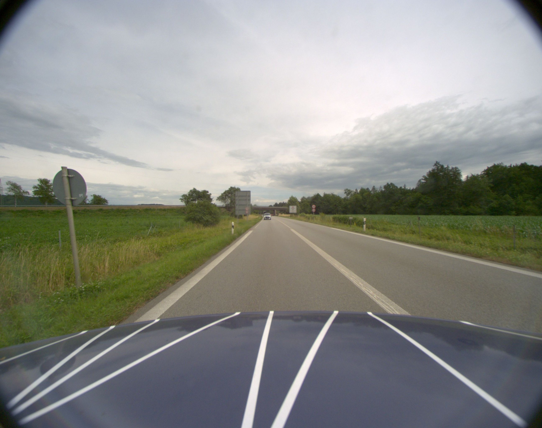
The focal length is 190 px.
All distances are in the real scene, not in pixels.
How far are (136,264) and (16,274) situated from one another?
302 centimetres

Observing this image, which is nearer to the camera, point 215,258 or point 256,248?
point 215,258

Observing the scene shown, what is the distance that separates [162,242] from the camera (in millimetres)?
12571

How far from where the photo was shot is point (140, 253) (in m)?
9.12

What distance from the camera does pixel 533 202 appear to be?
77.9 meters

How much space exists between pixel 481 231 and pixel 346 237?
10.7 m

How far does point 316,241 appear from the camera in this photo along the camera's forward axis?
1087cm

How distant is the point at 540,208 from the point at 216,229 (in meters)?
125

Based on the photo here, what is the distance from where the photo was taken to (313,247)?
8.96 meters

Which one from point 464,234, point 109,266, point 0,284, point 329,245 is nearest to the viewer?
point 0,284

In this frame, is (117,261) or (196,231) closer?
(117,261)

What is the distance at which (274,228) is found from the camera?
20.5 m

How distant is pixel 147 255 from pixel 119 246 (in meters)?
2.48

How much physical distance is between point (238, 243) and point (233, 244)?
0.37 meters

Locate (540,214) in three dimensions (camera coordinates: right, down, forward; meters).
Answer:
(106.11, -0.73, 75.38)

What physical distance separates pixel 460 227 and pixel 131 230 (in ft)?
109

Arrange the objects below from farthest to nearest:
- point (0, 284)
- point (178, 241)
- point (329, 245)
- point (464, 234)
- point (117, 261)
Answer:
point (464, 234), point (178, 241), point (329, 245), point (117, 261), point (0, 284)

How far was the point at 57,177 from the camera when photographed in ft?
12.0

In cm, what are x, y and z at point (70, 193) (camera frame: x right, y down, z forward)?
(-401, -45, 378)

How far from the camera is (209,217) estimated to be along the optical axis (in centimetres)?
2497

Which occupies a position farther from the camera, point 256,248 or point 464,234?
point 464,234

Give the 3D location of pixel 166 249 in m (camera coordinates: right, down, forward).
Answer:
(-5.99, 1.89, 10.77)

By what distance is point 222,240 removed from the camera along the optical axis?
10.7m
